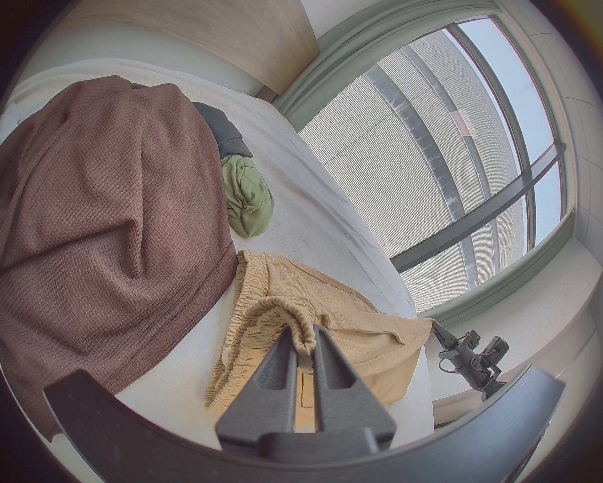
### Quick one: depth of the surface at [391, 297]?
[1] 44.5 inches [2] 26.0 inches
2

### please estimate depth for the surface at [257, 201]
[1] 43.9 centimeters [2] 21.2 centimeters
2

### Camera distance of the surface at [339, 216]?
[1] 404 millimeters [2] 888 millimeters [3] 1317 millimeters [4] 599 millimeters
4

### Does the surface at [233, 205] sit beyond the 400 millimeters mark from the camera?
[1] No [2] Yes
1

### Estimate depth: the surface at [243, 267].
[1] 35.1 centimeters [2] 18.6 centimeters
2

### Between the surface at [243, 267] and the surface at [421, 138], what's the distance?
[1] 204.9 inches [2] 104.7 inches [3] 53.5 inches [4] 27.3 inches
3

